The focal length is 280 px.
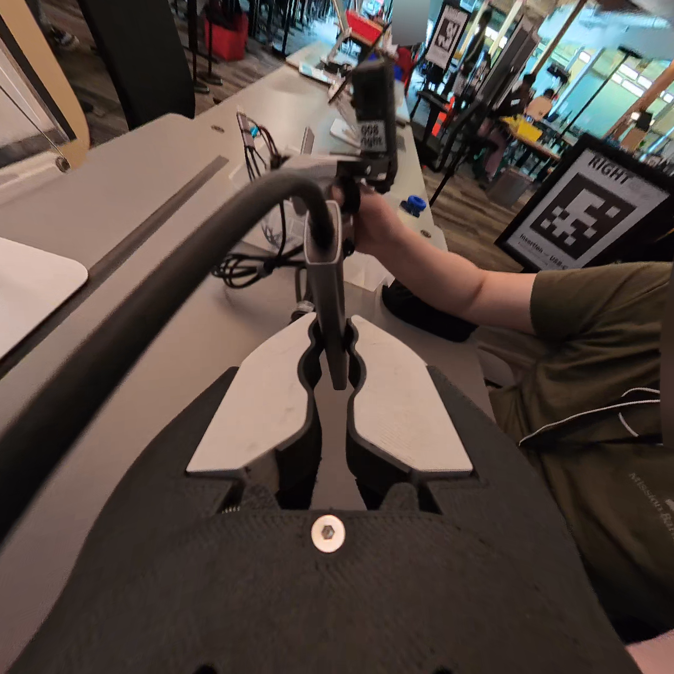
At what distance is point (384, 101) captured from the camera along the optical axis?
0.30 m

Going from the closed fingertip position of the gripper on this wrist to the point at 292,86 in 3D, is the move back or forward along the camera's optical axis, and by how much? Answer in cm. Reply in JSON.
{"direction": "forward", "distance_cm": 116.8}

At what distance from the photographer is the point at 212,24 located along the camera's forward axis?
3173 mm

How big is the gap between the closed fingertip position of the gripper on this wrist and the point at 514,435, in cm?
45.7

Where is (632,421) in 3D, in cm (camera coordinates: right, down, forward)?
(36.1, 10.3, 34.6)

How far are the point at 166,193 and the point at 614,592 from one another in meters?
0.85

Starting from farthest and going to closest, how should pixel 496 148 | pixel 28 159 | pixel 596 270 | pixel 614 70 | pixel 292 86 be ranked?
pixel 614 70 → pixel 496 148 → pixel 292 86 → pixel 596 270 → pixel 28 159

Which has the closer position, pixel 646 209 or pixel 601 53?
pixel 646 209

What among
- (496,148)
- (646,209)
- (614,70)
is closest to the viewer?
(646,209)

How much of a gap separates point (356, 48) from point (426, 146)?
7.432ft

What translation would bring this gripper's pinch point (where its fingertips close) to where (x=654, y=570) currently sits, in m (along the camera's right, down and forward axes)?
(0.321, 0.245, 0.142)

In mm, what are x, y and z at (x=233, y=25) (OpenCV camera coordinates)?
(-1283, -3881, 3522)

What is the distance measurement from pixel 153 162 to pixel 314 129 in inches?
28.89

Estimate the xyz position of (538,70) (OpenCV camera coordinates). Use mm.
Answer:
(3041, -4033, 4272)

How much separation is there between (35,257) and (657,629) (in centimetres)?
83.1

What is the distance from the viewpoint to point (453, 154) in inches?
156.19

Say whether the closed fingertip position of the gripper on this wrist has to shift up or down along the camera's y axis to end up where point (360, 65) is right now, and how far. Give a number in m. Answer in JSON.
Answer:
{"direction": "up", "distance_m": 0.276}

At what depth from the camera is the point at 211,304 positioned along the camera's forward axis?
1.258ft

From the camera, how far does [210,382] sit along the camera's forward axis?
319 millimetres

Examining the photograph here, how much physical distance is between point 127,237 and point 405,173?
3.486 feet

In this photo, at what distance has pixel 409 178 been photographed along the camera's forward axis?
1.11 meters

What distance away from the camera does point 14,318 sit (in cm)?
28.4

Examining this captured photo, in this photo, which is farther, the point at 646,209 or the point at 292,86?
the point at 292,86

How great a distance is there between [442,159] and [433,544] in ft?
8.44

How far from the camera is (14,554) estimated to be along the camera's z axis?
197 millimetres

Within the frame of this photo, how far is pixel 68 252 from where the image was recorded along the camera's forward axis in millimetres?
356

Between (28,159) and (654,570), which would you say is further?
(654,570)
